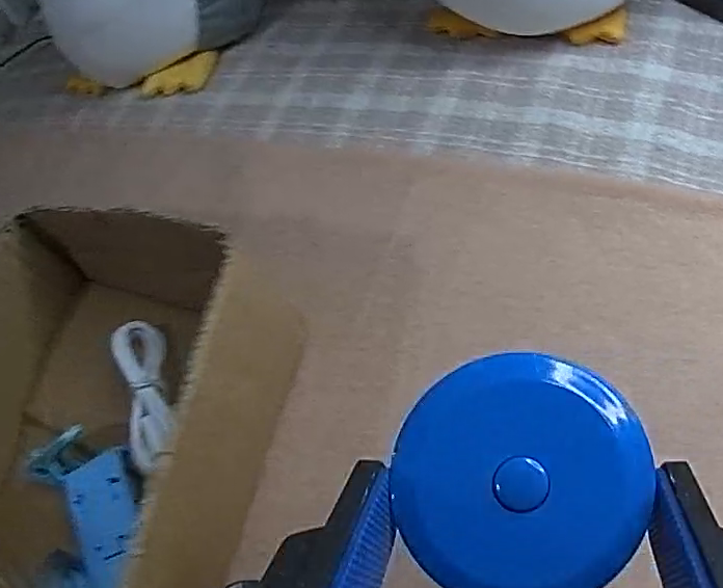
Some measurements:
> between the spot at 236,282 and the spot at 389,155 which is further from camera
The spot at 389,155.
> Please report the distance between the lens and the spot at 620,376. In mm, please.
213 mm.
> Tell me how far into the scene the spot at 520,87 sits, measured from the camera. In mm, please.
297 mm.
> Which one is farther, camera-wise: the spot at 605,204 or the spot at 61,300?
The spot at 61,300.
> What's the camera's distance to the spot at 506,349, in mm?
235 mm.
